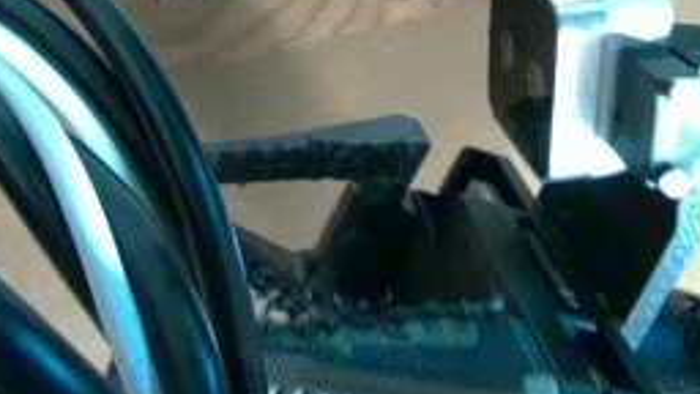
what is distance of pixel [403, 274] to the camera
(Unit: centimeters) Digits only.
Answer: 23.6
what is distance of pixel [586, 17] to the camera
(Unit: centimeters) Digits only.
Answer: 16.9
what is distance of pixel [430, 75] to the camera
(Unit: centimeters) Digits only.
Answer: 76.8
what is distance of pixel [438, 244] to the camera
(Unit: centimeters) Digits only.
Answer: 22.3
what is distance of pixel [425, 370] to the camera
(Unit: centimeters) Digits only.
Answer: 16.4
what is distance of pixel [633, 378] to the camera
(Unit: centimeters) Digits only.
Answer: 17.7
